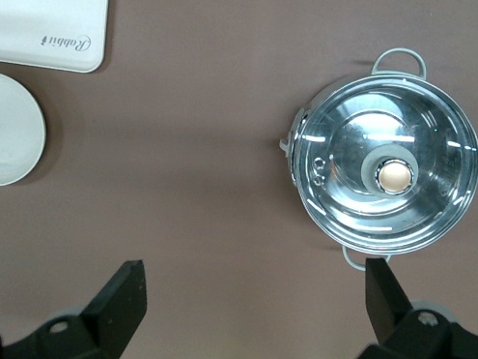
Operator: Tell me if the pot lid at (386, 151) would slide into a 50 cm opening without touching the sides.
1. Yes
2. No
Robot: 1. Yes
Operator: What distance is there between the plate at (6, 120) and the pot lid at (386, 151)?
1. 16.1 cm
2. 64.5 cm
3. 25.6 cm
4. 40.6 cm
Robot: 2. 64.5 cm
